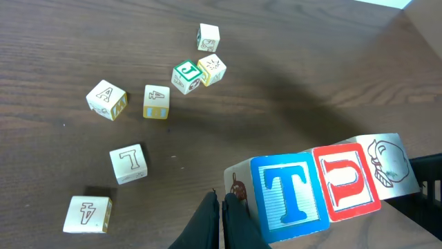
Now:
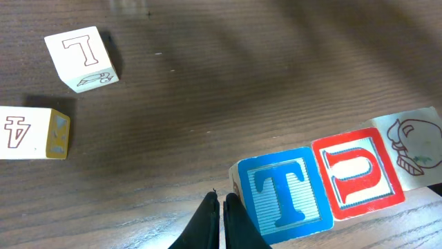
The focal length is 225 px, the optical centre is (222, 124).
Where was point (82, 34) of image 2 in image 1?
[131, 149]
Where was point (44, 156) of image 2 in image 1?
[101, 230]
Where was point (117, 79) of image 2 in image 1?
[146, 175]
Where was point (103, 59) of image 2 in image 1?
[142, 165]
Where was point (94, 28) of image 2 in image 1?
[139, 144]
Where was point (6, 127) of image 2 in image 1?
[81, 210]
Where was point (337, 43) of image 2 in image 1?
[296, 144]
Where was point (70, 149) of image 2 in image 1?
[110, 225]
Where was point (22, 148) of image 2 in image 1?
[89, 224]
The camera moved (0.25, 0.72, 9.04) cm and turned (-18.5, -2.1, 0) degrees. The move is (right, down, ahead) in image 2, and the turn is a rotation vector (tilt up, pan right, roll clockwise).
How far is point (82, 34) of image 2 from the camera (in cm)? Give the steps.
Same point in image 1: (131, 149)
Lens distortion: small
Corrected for the turn = (131, 149) rotated by (18.5, 2.1, 0) degrees = (139, 76)
Parallax in x = 139 - 82 = 57 px
Pixels from centre = 139 - 222 = -83 px
Depth = (focal length × move right - pixels from centre × move ahead) / parallax = (225 × 0.25 - (-83) × 9.04) / 57 = (56.25 - (-750.32)) / 57 = 806.57 / 57 = 14.2 cm
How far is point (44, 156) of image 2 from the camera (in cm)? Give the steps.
Same point in image 1: (101, 230)
Lens distortion: small
Corrected for the turn = (101, 230) rotated by (18.5, 2.1, 0) degrees = (122, 149)
Parallax in x = 122 - 44 = 78 px
Pixels from centre = 122 - 222 = -100 px
Depth = (focal length × move right - pixels from centre × move ahead) / parallax = (225 × 0.25 - (-100) × 9.04) / 78 = (56.25 - (-904)) / 78 = 960.25 / 78 = 12.3 cm
